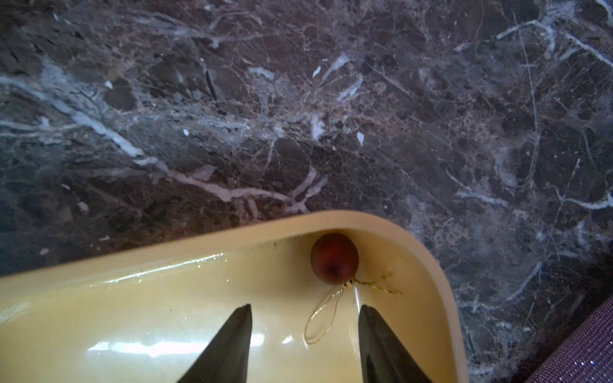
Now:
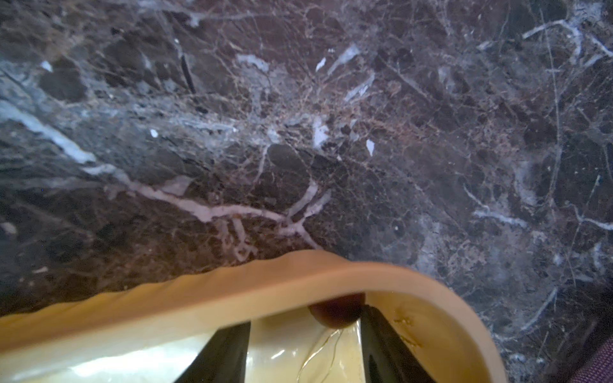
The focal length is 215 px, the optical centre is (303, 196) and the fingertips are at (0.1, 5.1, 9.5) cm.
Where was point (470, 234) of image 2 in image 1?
[454, 212]
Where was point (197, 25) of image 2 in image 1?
[218, 46]
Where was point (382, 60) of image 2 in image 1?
[368, 65]
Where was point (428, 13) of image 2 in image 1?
[408, 23]
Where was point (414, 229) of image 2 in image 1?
[401, 208]
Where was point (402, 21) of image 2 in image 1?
[385, 32]
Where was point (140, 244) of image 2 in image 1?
[176, 219]
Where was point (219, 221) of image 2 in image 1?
[237, 201]
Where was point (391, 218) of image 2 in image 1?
[380, 198]
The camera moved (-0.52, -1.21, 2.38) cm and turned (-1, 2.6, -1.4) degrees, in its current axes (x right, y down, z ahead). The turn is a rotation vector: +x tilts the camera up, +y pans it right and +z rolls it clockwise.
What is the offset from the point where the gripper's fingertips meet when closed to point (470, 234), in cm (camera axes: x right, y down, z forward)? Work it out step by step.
Same point in image 1: (454, 212)
Lens distortion: small
Corrected for the turn = (454, 212) rotated by (1, -2.6, 1.4) degrees = (439, 211)
Shift in x = 439 - 470 = -31 px
Pixels from centre = 439 - 303 = 136 px
Depth = (focal length · move right - pixels from centre · move ahead) / shift = (215 · (-0.52) - 136 · 2.38) / (-31) = (-111.8 - 323.68) / (-31) = -435.48 / (-31) = 14.0 cm
Right of the camera ≈ 10.9 cm
Down from the camera ≈ 2.3 cm
From the fingertips = (right, down, depth) - fingertips = (10.9, 2.3, 14.0) - (0.1, 5.1, 9.5) = (10.8, -2.8, 4.5) cm
Would the fingertips close on that exact spot? no
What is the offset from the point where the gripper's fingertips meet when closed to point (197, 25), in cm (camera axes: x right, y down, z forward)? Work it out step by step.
Same point in image 1: (218, 46)
Lens distortion: small
Corrected for the turn = (218, 46) rotated by (1, -2.6, 1.4) degrees = (209, 35)
Shift in x = 209 - 197 = 12 px
Pixels from centre = 209 - 303 = -94 px
Depth = (focal length · move right - pixels from centre · move ahead) / shift = (215 · (-0.52) - (-94) · 2.38) / 12 = (-111.8 - (-223.72)) / 12 = 111.92 / 12 = 9.3 cm
Right of the camera ≈ -4.6 cm
Down from the camera ≈ -7.0 cm
From the fingertips = (right, down, depth) - fingertips = (-4.6, -7.0, 9.3) - (0.1, 5.1, 9.5) = (-4.7, -12.1, -0.2) cm
Would the fingertips close on that exact spot? no
